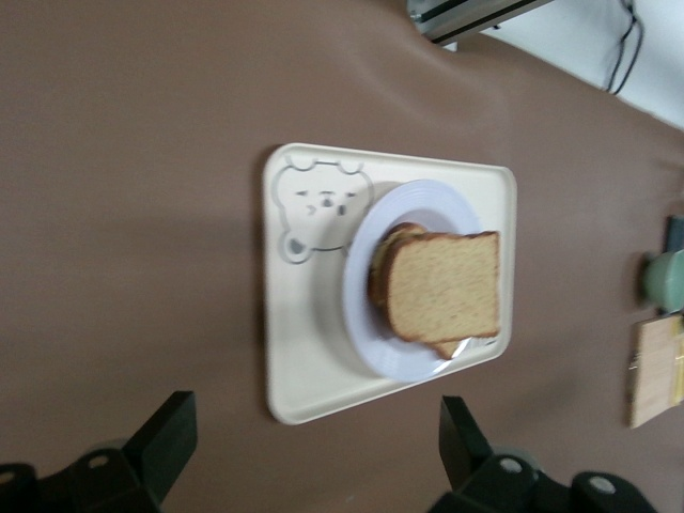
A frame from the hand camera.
For the log: distance between the point at column 220, row 477 and the tray at column 311, row 354?
(A) 136mm
(B) 262mm
(C) 504mm
(D) 971mm
A
Depth-wise, the point at column 585, row 33 or the plate at column 362, row 322: which comes first?
(A) the point at column 585, row 33
(B) the plate at column 362, row 322
B
What's the depth of the tray at column 311, row 354 in this frame?
(A) 166mm
(B) 417mm
(C) 660mm
(D) 263mm
B
What's the depth to the point at column 273, row 135?
(A) 374mm
(B) 765mm
(C) 3192mm
(D) 1562mm
A
200mm — is the point at column 171, row 385 closer than that to the camera?
(A) Yes
(B) No
B
Can you tell if the point at column 236, row 400 is closer to the camera than the point at column 56, row 373?
(A) No
(B) Yes
A
